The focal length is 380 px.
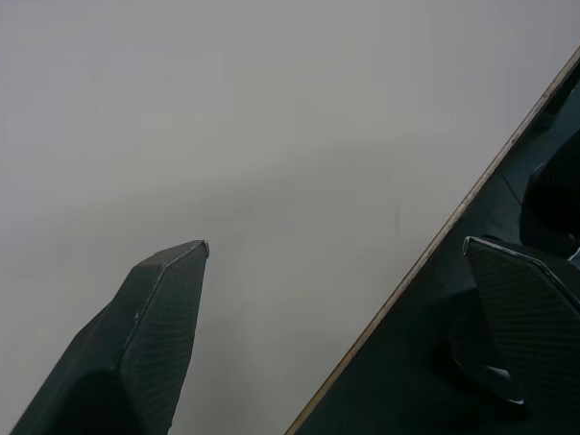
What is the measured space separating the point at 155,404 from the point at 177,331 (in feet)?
0.048

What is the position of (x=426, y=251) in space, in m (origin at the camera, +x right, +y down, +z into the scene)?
(0.045, 0.011, 0.123)

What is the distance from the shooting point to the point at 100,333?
0.060m

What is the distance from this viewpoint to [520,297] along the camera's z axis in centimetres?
7.5

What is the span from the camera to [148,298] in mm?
66

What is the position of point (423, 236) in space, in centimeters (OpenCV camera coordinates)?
(4.5, 0.6, 12.6)

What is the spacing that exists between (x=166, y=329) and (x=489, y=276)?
0.072m

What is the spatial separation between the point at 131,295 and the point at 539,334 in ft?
0.245

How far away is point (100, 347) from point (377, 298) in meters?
0.079

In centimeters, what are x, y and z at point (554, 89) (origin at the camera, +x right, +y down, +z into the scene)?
(11.2, -5.4, 15.9)

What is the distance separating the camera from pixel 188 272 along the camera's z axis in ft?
0.281

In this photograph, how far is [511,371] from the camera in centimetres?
7.7

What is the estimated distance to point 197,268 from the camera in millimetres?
92

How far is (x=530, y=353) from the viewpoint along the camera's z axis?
71 millimetres

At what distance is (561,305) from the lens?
0.064 meters

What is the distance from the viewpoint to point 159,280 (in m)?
0.069

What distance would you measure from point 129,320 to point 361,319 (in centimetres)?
6.9
